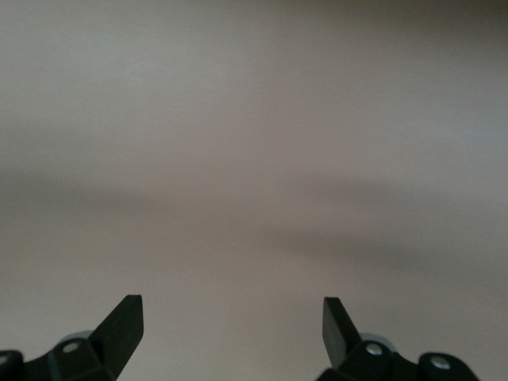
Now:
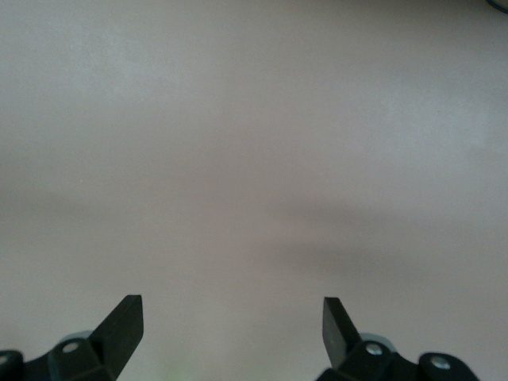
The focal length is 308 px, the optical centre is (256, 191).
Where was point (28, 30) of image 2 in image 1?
[44, 75]
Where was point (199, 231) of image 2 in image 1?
[230, 289]
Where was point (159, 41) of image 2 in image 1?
[184, 81]
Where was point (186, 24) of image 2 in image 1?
[214, 60]
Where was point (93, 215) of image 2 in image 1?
[115, 270]
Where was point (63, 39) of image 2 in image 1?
[80, 83]
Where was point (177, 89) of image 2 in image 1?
[204, 134]
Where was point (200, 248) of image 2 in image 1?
[231, 306]
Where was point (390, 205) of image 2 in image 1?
[454, 263]
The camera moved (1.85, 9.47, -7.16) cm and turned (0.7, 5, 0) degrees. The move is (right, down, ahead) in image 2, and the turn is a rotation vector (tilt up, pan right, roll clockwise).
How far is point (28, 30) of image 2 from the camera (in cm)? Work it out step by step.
Match in image 1: (44, 75)
Lens distortion: small
Corrected for the turn = (44, 75) rotated by (-0.7, -5, 0) degrees = (3, 72)
Disparity in y = 72 - 30 = 42 px
Pixels from centre = 72 - 191 = -119 px
Depth = (focal length * move down - pixels from centre * move ahead) / disparity = (308 * 9.47 - (-119) * (-7.16)) / 42 = (2916.76 - 852.04) / 42 = 2064.72 / 42 = 49.2 cm
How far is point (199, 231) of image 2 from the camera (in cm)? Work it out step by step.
Match in image 1: (230, 289)
Lens distortion: small
Corrected for the turn = (230, 289) rotated by (-0.7, -5, 0) degrees = (202, 294)
Disparity in y = 294 - 231 = 63 px
Pixels from centre = 294 - 191 = 103 px
Depth = (focal length * move down - pixels from centre * move ahead) / disparity = (308 * 9.47 - 103 * (-7.16)) / 63 = (2916.76 - (-737.48)) / 63 = 3654.24 / 63 = 58.0 cm
